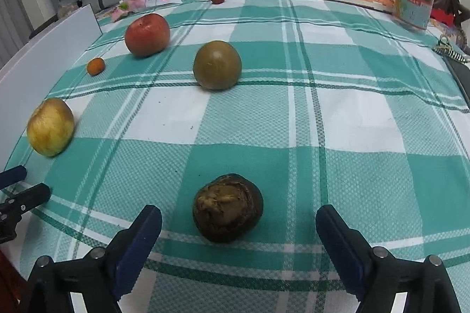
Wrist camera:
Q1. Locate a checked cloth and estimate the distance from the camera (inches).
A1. (x=357, y=104), 7.1 inches

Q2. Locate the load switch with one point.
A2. Not in frame.

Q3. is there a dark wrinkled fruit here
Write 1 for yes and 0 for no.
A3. 1

